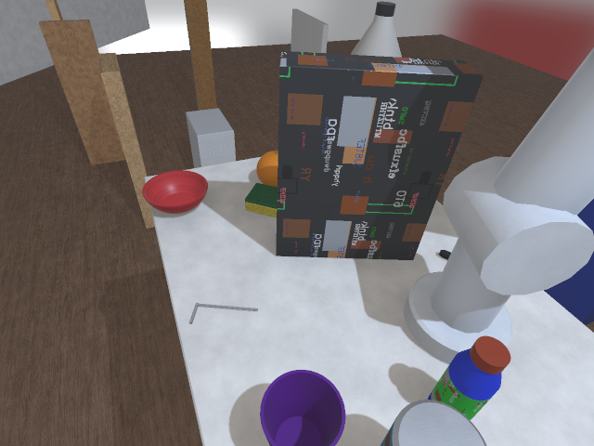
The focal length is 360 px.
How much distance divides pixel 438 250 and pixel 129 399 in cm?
119.6

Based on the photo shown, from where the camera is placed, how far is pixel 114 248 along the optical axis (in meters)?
1.791

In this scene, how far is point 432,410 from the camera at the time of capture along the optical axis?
0.947 ft

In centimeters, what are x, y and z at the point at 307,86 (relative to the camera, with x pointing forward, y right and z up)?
(39.0, 1.2, 14.9)

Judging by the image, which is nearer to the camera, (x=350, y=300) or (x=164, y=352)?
(x=350, y=300)

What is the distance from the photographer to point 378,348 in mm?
449

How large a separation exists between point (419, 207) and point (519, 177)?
18.3cm

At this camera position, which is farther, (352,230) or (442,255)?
(442,255)

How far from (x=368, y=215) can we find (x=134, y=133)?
1402mm

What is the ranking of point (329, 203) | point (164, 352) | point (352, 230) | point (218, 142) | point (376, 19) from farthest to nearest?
point (218, 142) > point (164, 352) > point (376, 19) > point (352, 230) > point (329, 203)

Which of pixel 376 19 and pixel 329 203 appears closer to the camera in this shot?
pixel 329 203

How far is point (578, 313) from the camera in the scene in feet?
4.916

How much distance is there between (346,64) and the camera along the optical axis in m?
0.390

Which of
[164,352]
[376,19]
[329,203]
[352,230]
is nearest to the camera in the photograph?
[329,203]

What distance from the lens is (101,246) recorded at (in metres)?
1.796

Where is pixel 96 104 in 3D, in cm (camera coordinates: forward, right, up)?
(213.4, -120.3, 70.8)

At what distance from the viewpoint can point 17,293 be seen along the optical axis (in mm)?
1558

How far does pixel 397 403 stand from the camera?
399mm

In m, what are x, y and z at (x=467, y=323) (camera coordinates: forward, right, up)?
(0.423, 0.202, -0.120)

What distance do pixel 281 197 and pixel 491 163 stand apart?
0.253m

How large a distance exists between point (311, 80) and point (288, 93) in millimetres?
29

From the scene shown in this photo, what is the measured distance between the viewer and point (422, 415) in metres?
0.285

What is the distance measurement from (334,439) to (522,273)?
0.230 metres
